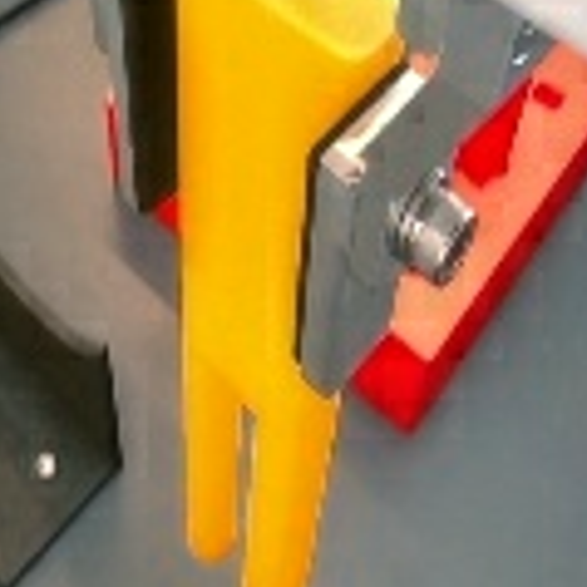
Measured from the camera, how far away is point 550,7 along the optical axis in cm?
7.4

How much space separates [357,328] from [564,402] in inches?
13.59

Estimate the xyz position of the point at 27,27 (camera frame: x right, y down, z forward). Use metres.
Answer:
(-0.202, -0.151, 0.581)

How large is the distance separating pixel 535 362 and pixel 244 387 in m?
0.323

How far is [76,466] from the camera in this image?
0.384 meters

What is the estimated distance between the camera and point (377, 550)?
0.384 m

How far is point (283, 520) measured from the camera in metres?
0.187

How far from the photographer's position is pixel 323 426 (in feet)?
0.553

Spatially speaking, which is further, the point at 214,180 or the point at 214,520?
the point at 214,520

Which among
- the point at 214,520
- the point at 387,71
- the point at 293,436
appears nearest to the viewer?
the point at 387,71

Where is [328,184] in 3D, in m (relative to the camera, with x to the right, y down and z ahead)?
(0.005, -0.011, 0.111)

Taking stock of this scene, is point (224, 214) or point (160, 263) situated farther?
point (160, 263)

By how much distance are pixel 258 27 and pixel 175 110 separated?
1.24 inches

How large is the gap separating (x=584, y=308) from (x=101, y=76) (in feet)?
1.129

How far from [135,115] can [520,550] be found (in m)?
0.313

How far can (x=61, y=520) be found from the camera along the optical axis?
367 mm

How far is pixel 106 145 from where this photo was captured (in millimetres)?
520

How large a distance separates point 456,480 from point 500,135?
0.143 metres

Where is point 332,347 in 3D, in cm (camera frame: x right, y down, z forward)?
(0.6, 0.7, 13.1)

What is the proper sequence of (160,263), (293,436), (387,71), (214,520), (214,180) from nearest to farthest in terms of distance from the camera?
(387,71) → (214,180) → (293,436) → (214,520) → (160,263)

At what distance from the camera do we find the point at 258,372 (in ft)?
0.532

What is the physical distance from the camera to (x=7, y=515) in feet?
1.199
